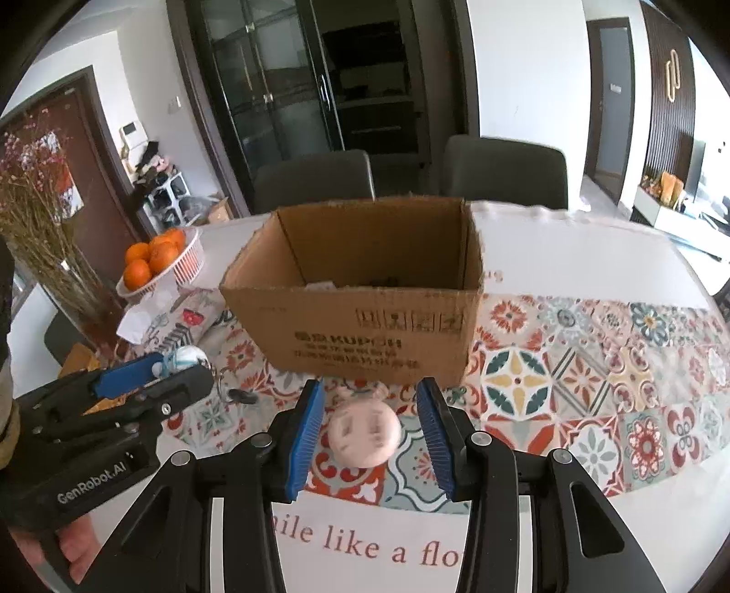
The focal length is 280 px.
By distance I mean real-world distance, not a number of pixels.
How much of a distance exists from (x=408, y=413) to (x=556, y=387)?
17.9cm

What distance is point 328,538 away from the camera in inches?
8.07

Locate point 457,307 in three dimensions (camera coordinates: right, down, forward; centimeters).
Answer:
(6.4, -0.5, 19.6)

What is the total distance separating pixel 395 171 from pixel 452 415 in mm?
2891

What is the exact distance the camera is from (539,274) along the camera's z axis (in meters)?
0.393

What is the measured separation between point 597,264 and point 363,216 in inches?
17.05

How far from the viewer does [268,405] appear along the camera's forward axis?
0.318 m

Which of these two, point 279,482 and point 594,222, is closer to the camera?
point 279,482

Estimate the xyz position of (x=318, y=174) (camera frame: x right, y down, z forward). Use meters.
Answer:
(-0.132, -0.363, 0.663)

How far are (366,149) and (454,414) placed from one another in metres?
3.499

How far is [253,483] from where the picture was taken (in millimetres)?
62

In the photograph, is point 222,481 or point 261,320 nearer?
point 222,481

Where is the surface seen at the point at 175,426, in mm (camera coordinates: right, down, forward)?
(-275, 160, 308)

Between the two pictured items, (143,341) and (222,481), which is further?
(143,341)

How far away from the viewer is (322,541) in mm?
203

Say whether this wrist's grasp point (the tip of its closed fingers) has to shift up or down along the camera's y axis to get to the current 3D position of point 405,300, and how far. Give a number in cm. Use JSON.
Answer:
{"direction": "up", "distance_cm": 4.6}

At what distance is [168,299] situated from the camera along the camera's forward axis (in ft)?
1.252

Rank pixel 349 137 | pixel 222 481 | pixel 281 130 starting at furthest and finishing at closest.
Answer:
1. pixel 349 137
2. pixel 281 130
3. pixel 222 481

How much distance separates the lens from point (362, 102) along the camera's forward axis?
2501 mm

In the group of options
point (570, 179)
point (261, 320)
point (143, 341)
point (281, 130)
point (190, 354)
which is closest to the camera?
point (190, 354)

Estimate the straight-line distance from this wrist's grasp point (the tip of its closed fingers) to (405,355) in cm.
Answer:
13.1

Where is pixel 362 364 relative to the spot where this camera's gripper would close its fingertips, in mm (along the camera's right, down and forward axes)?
(-8, 16, 158)

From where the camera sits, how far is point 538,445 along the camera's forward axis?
9.08 inches

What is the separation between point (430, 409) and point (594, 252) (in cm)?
54.5

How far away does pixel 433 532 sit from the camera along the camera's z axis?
0.646 feet

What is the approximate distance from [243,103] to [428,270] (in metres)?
1.670

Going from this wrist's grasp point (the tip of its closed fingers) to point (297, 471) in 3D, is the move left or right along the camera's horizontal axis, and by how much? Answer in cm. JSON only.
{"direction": "left", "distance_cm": 2.3}
